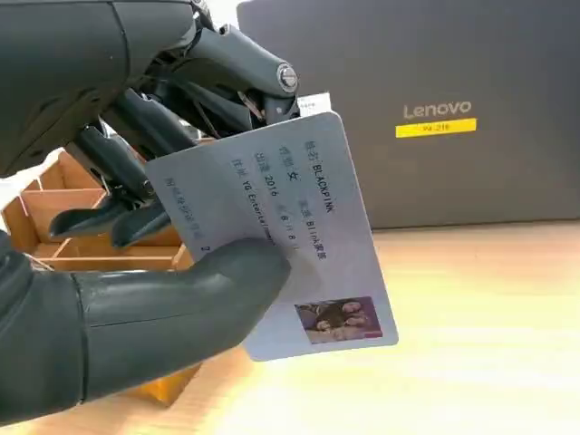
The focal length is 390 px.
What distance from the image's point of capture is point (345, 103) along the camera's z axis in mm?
406

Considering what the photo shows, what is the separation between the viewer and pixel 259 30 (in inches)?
14.91

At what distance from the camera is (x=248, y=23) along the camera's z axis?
0.377m

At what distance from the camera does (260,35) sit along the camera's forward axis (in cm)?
38.0
